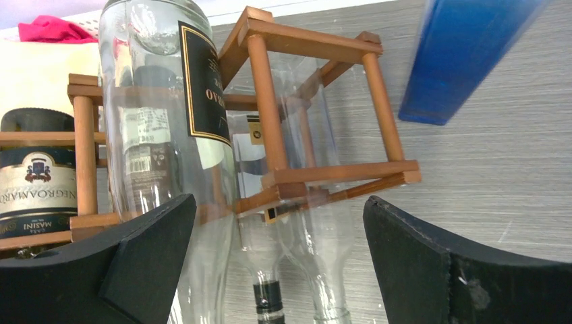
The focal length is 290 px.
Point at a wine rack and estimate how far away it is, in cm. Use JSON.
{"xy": [259, 36], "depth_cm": 18.7}
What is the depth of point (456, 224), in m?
0.345
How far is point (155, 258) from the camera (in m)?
0.105
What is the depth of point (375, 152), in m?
0.385
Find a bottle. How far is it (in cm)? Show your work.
Location: (169, 151)
Edges: (109, 166), (232, 156)
Apparent span = sqrt((232 - 109)^2 + (166 - 156)^2) = 123 px
Physical span: about 7.7 cm
Distance from the camera = focal length * physical span / apparent span = 290 * 7.7 / 123 = 18.2 cm
